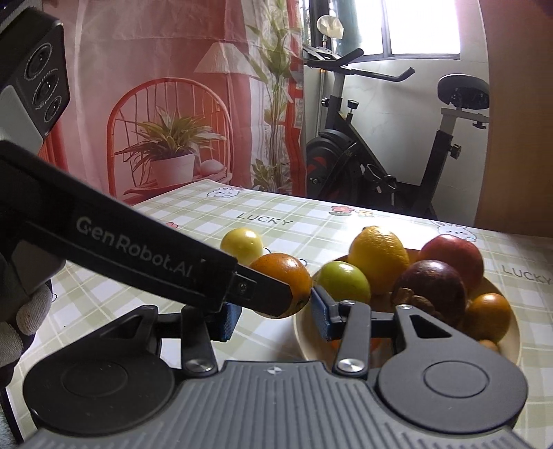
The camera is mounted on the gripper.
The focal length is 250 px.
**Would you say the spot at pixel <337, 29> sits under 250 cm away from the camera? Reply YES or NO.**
YES.

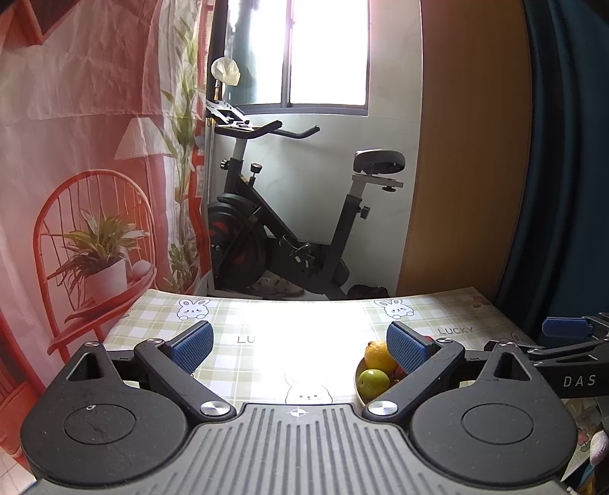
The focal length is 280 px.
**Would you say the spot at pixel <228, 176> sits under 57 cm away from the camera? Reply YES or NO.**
NO.

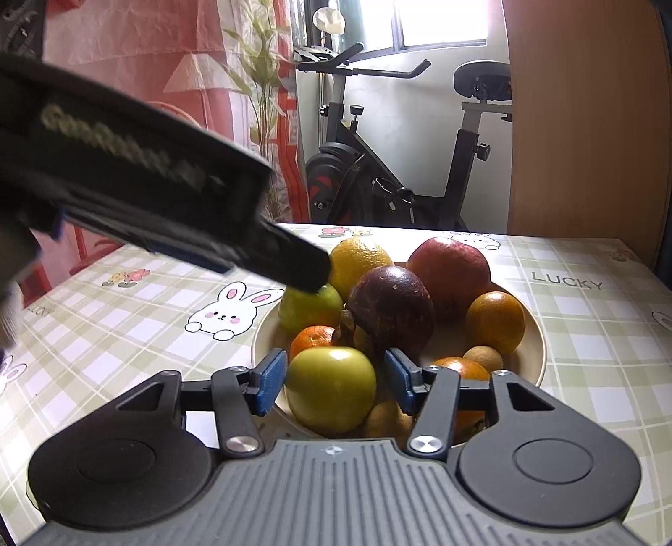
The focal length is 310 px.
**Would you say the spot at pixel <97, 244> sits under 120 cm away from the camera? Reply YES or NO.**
YES.

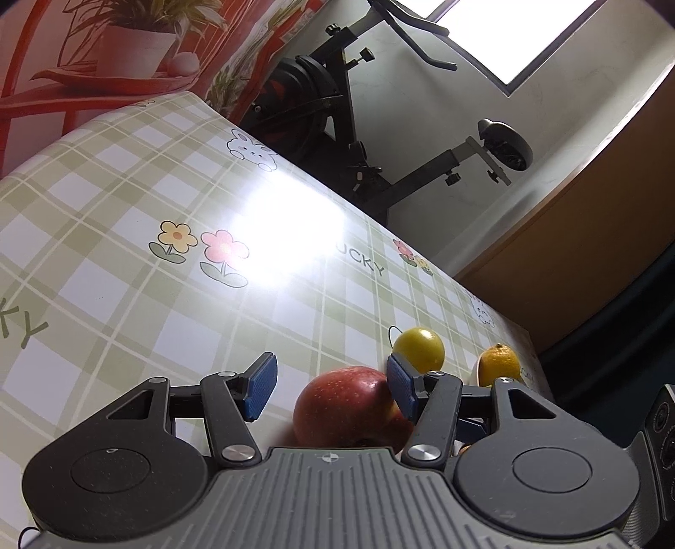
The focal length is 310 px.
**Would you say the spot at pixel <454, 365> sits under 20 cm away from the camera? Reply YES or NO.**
NO.

